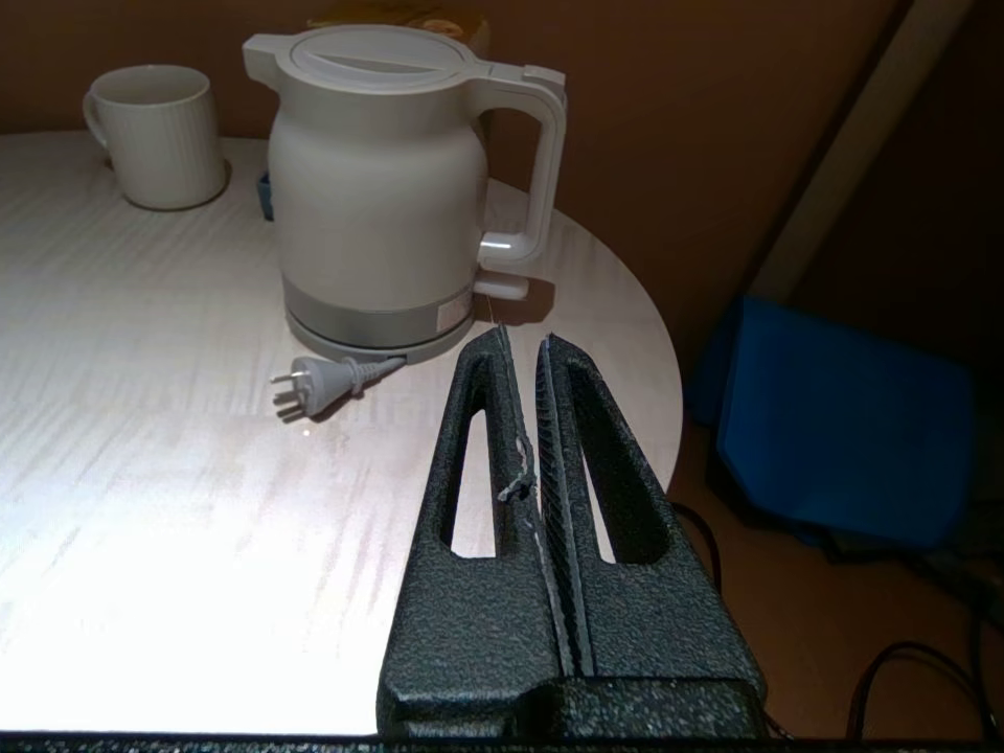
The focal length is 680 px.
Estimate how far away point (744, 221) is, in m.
0.735
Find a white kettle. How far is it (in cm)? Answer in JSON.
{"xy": [385, 87], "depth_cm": 33.4}
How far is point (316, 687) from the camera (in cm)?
29.8
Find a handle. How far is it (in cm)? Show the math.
Position in the image: (87, 103)
Endpoints: (86, 93), (98, 142)
Apparent size = √((98 − 86)² + (142 − 93)²) = 50 px
Actual size ≈ 3.9 cm
Distance from the camera = focal length × actual size / apparent size = 680 × 3.9 / 50 = 53.0 cm
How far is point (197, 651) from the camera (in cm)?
30.5
